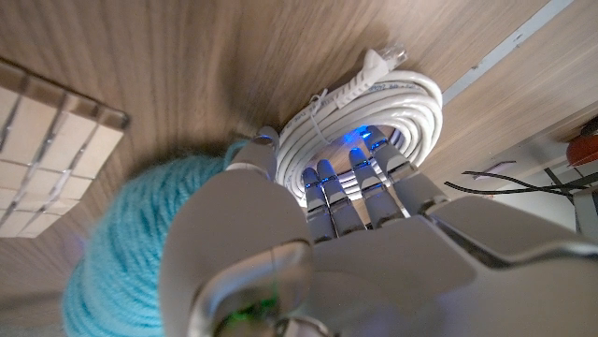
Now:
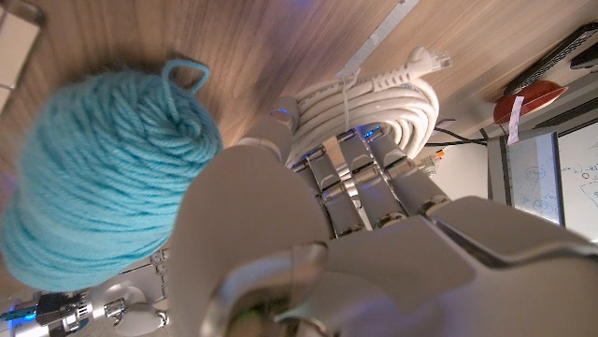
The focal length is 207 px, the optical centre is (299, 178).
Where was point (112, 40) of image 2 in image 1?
[182, 130]
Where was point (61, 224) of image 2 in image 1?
[115, 318]
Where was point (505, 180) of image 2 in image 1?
out of view
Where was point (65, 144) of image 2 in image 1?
[131, 244]
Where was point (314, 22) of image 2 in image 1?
hidden
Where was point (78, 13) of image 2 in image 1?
[156, 113]
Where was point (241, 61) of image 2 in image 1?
hidden
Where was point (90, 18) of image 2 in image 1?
[166, 115]
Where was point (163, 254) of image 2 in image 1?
hidden
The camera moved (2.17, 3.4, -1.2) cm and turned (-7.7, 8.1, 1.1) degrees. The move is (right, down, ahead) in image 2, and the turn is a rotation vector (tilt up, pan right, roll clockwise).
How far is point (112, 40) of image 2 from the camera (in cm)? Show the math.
Match in image 1: (182, 130)
Lens distortion: small, but non-square pixels can throw off triangulation
Estimated depth: about 12.6 cm
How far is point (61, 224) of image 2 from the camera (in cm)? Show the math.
Match in image 1: (115, 318)
Lens distortion: small, but non-square pixels can throw off triangulation
Estimated depth: about 12.0 cm
